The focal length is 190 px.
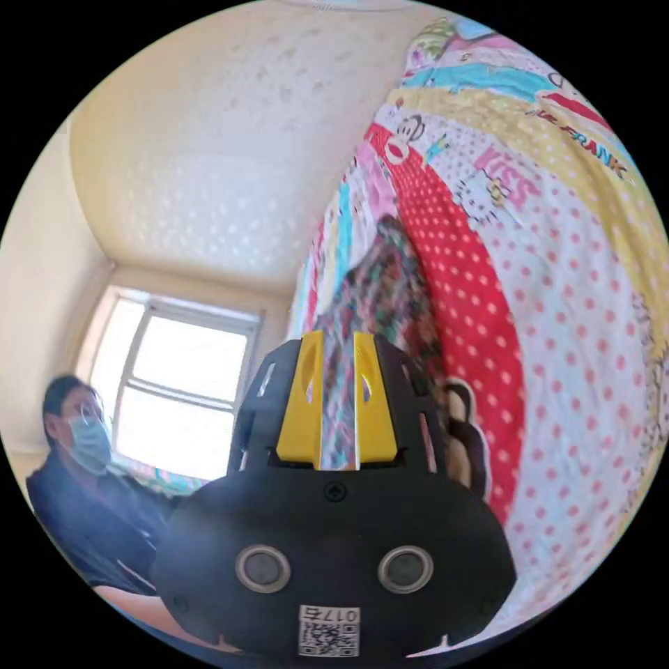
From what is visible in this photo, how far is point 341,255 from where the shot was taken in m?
0.568

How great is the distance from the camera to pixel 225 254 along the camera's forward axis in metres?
1.273

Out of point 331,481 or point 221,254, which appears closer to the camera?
point 331,481

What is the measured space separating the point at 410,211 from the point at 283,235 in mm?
1103

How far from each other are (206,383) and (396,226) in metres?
1.799

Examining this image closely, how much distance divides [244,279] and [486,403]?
178.6 cm

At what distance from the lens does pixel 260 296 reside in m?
1.657

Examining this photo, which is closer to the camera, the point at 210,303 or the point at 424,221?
the point at 424,221

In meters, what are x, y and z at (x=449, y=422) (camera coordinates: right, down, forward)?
(0.097, 0.069, 0.142)

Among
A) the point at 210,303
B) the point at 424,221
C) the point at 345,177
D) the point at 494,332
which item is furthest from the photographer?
the point at 210,303

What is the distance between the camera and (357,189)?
55.5cm

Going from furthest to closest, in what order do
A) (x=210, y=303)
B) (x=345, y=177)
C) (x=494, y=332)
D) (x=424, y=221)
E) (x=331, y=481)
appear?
1. (x=210, y=303)
2. (x=345, y=177)
3. (x=424, y=221)
4. (x=494, y=332)
5. (x=331, y=481)

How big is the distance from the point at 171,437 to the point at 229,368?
0.836 m

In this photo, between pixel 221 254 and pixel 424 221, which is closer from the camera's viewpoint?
pixel 424 221

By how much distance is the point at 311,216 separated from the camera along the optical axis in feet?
3.281

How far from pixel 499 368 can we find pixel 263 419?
15.6 centimetres

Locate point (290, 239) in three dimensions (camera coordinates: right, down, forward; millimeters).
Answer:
(-303, -672, 1161)

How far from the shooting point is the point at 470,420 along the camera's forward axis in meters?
0.125

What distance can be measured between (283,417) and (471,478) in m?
0.147

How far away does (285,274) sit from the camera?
1487 millimetres

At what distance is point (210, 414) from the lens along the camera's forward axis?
4.537ft

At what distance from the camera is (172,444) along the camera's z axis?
3.854 feet

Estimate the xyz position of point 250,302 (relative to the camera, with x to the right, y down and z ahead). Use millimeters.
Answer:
(-765, -353, 1622)
